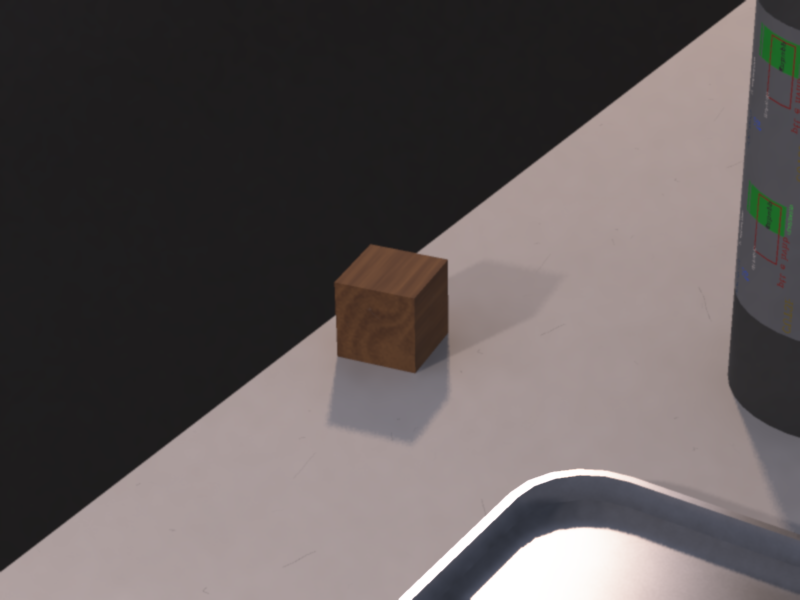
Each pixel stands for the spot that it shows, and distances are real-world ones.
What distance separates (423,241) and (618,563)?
69.8 cm

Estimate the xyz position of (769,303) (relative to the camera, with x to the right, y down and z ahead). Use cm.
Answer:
(13.2, 0.1, 71.4)

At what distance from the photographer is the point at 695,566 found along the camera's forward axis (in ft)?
2.16

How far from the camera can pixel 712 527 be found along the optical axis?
66.9 centimetres

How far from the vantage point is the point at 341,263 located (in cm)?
125.9

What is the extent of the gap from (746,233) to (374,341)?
5.91 inches

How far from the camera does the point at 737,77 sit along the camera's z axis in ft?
3.33

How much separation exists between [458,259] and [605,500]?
0.618 feet

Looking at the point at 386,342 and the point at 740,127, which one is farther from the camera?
the point at 740,127

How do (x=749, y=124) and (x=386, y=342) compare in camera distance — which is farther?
(x=386, y=342)

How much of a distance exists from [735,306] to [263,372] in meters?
0.18

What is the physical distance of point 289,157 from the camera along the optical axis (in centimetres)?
117.6

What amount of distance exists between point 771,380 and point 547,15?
2.384ft

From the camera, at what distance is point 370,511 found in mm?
692

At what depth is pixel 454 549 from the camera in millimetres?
650

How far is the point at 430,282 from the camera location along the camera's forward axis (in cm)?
76.7

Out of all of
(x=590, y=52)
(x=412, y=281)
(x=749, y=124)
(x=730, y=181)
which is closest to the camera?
(x=749, y=124)

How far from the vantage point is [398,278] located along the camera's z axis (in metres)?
0.77

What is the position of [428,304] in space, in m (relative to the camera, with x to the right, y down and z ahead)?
(0.011, 0.002, 0.770)

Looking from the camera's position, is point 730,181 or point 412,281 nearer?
point 412,281

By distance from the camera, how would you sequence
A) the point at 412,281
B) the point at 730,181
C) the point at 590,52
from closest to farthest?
the point at 412,281, the point at 730,181, the point at 590,52

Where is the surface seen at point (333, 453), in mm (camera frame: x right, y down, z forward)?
(-24, 56, 724)

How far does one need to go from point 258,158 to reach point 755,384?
0.48 metres
